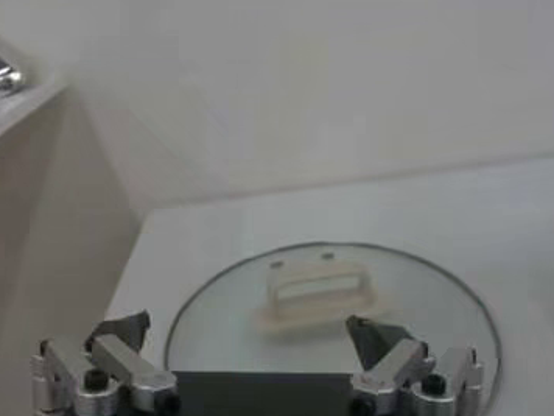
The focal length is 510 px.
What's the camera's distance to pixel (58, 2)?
In this image, the depth of pixel (58, 2) is roughly 23.5 inches.
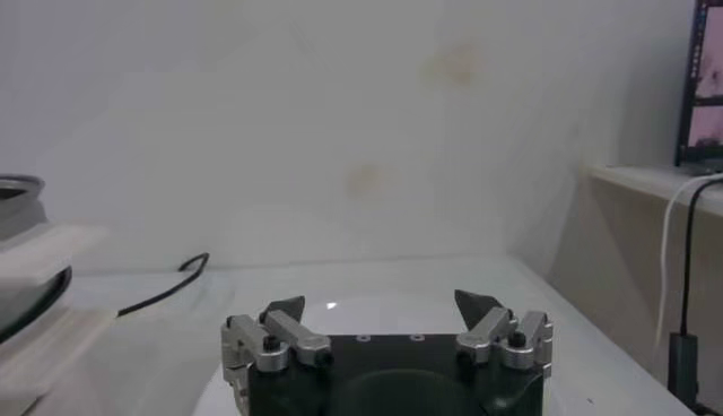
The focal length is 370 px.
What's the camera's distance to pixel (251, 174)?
In this image, the depth of pixel (251, 174) is roughly 23.7 inches.
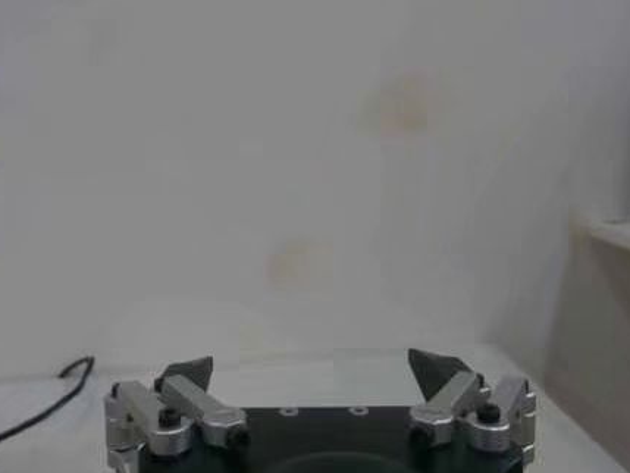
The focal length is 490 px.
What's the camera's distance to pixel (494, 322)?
In this image, the depth of pixel (494, 322) is roughly 26.8 inches.
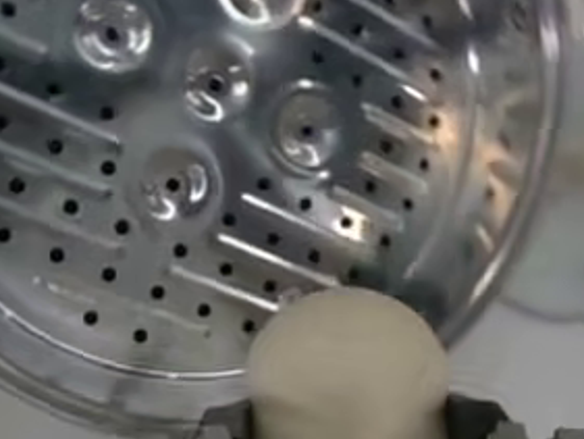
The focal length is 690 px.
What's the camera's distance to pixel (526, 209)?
In this image, the depth of pixel (526, 209) is roughly 12.3 inches.
